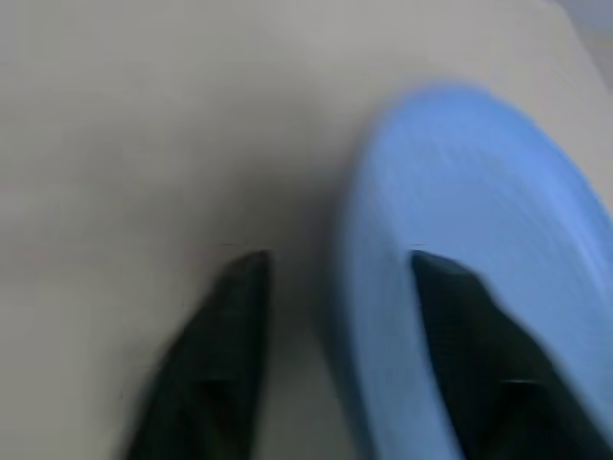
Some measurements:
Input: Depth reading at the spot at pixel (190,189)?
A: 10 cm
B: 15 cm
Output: A
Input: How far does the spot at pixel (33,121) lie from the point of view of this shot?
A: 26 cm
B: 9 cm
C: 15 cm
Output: B
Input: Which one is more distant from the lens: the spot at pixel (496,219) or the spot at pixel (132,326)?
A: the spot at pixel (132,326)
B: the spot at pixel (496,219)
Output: B
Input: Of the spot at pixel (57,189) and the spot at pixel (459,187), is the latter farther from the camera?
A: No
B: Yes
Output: B
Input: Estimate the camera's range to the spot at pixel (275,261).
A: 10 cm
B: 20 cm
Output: A
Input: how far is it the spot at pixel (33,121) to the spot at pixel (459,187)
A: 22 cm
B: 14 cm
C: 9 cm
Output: B
